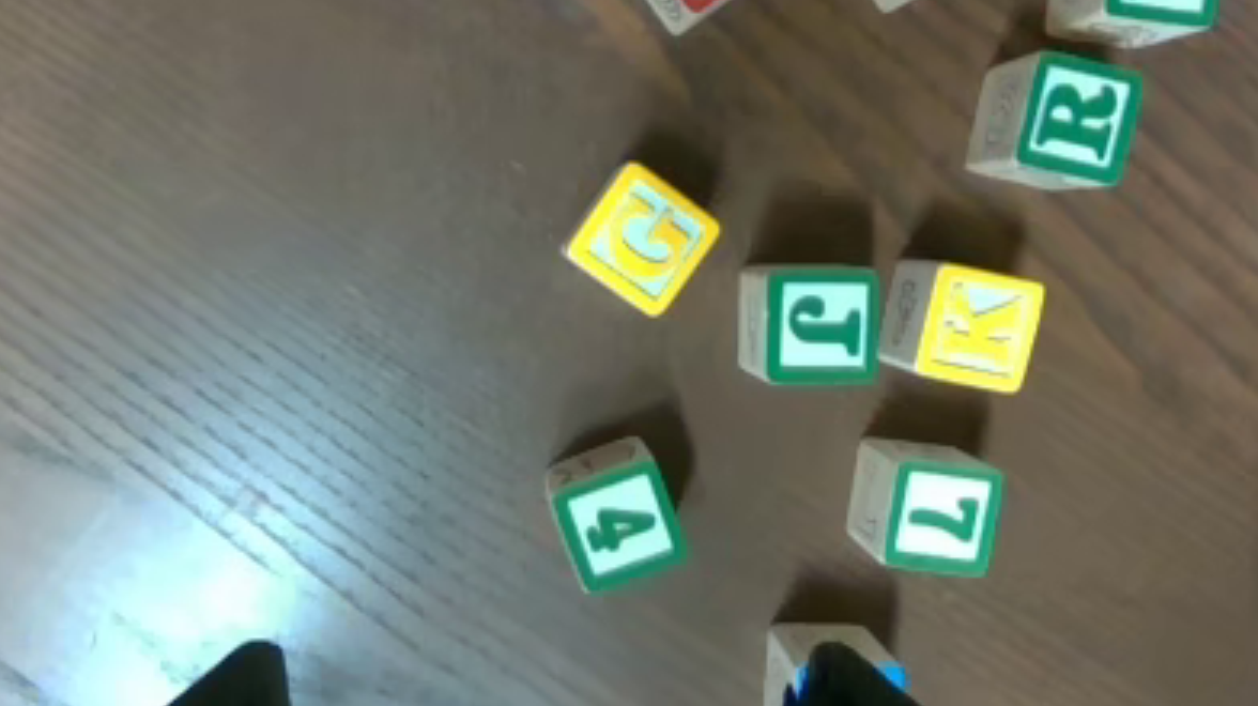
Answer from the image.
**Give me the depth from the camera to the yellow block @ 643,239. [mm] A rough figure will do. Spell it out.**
Two hundred sixty-eight millimetres

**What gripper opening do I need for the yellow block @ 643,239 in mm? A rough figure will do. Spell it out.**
Thirty millimetres

